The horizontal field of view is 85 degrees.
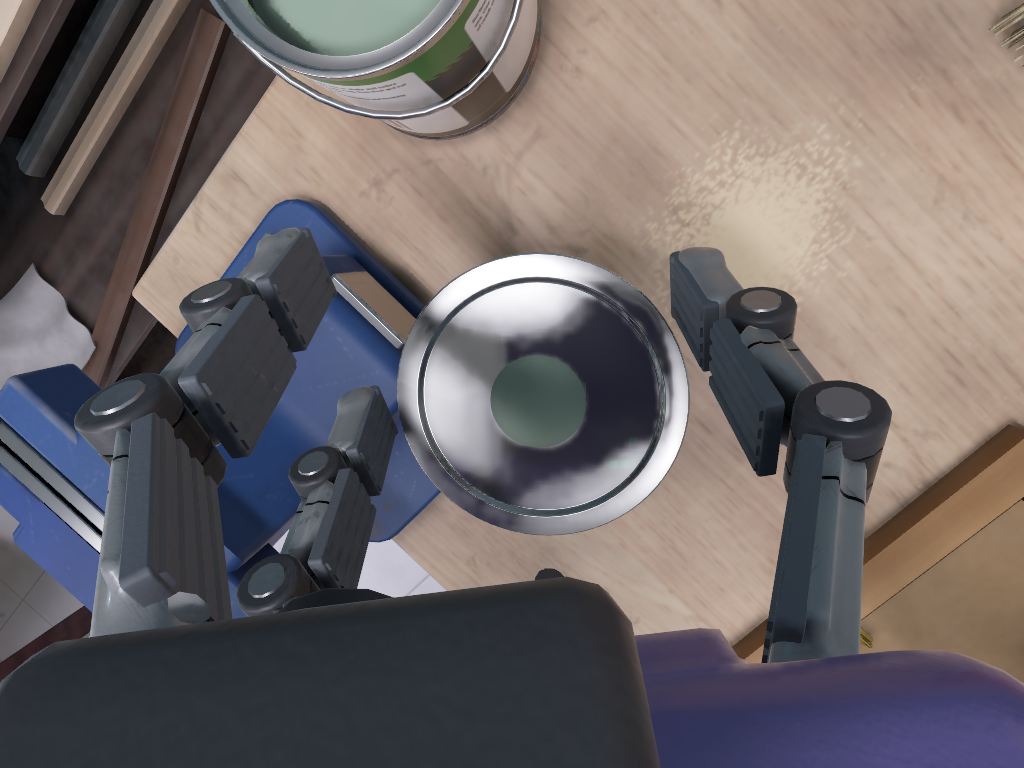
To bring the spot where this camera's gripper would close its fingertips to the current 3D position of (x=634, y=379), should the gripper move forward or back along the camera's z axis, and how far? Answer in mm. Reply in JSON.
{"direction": "forward", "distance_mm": 19}

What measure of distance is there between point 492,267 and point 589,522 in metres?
0.09

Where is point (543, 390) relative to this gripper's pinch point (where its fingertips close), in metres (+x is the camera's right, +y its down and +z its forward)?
(0.010, 0.014, 0.024)

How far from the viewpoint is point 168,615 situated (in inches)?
2.55

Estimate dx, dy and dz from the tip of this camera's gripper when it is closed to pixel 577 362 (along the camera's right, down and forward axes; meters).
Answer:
(0.021, 0.006, 0.020)

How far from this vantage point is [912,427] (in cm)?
27.9

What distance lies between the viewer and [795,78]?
252mm

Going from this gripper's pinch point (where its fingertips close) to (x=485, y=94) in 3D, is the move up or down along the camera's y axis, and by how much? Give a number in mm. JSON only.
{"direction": "up", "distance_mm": 112}

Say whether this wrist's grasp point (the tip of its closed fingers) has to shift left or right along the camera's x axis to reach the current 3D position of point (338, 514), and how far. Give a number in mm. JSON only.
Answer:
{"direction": "left", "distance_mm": 43}

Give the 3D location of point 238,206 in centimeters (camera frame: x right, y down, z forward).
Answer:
(-15.1, -9.8, 31.0)

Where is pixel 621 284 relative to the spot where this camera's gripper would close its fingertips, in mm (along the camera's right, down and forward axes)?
(32, -17, 10)

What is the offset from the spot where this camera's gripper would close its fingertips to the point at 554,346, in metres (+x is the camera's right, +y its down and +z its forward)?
(0.014, 0.001, 0.020)

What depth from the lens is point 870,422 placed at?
9.2 cm

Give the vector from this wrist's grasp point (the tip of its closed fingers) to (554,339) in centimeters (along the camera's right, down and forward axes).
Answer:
(1.4, -0.2, 2.0)

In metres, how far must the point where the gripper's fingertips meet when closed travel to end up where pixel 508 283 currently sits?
0.03

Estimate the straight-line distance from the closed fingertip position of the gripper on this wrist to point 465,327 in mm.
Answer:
28

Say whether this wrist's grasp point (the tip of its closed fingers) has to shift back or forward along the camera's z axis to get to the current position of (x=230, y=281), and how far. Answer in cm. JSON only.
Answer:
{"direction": "back", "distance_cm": 2.9}

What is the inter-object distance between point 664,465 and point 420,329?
8.8 centimetres

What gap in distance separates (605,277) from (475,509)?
3.48 inches

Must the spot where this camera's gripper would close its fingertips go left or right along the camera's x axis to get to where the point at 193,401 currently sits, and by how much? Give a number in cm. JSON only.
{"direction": "left", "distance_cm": 5.6}
